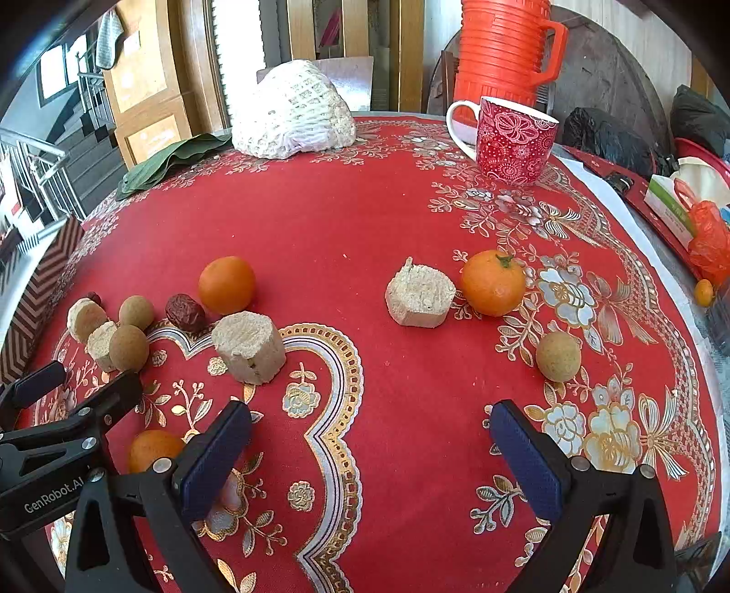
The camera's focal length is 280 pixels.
(1) Check whether the width of the pale chunk @ (420, 299) is under 0.05 metres.
Solution: yes
(2) Compute the depth of the longan @ (558, 357) in camera coordinates. No need to be exact.
Solution: around 0.11 metres
(3) What's the length of the vector from the red mug @ (516, 142) to the longan @ (558, 357)? No need to be exact.
Solution: around 0.21 metres
(4) Tell which is farther away: the pale chunk @ (420, 299) or the red mug @ (516, 142).
Solution: the red mug
